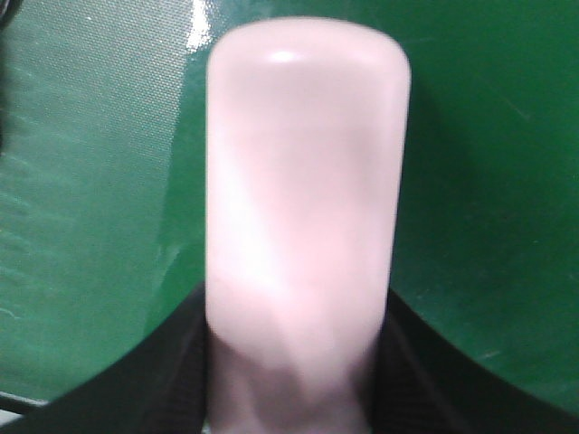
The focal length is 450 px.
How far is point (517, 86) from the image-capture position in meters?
0.178

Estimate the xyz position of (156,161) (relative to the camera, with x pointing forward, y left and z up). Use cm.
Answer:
(19.7, 5.8, 1.8)

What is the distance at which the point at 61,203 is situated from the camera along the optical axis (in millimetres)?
207

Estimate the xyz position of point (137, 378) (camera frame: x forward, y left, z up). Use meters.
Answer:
(0.075, 0.025, -0.029)

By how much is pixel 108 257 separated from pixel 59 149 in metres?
0.054

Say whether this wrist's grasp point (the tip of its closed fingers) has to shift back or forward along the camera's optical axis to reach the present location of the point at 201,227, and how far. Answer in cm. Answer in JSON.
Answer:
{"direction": "forward", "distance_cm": 8.2}

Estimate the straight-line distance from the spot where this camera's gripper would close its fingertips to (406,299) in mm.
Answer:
111

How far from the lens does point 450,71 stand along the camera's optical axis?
178 millimetres

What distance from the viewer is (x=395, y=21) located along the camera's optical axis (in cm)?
17.3

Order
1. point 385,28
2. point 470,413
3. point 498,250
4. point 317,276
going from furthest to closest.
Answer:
point 498,250, point 385,28, point 317,276, point 470,413

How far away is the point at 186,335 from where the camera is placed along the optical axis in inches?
3.66

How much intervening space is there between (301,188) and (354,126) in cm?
1.5

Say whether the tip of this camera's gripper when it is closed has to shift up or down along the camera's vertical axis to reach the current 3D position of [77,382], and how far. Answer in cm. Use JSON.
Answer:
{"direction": "down", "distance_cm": 6.7}

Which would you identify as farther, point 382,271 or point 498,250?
point 498,250

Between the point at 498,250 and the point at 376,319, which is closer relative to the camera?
the point at 376,319

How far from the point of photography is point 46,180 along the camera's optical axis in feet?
0.665

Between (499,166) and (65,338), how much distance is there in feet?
0.739

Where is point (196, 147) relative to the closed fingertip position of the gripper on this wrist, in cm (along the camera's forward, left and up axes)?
(7.4, 4.1, 5.3)

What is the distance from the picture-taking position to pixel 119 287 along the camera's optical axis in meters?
0.221

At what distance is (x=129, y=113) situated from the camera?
190 mm

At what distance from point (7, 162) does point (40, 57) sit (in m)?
0.050

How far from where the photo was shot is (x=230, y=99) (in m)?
0.086

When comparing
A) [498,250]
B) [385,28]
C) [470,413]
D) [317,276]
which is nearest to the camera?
[470,413]

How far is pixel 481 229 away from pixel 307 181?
14.2 centimetres

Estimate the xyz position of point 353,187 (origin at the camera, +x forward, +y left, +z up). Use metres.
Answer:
(0.086, -0.012, 0.003)

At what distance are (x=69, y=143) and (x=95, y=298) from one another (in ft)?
0.258
